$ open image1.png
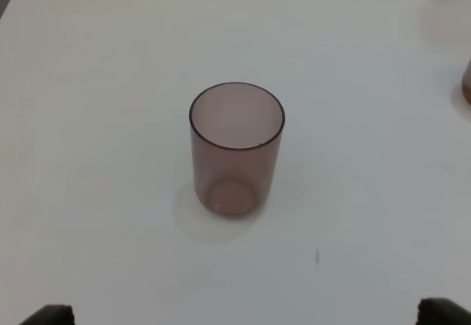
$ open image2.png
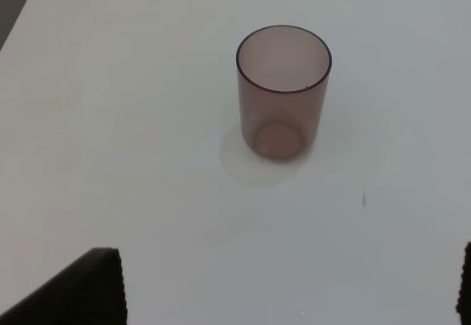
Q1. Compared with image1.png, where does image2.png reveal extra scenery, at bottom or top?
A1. Bottom.

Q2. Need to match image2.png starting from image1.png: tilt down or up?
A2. Down.

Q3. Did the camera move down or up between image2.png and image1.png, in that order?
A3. Up.

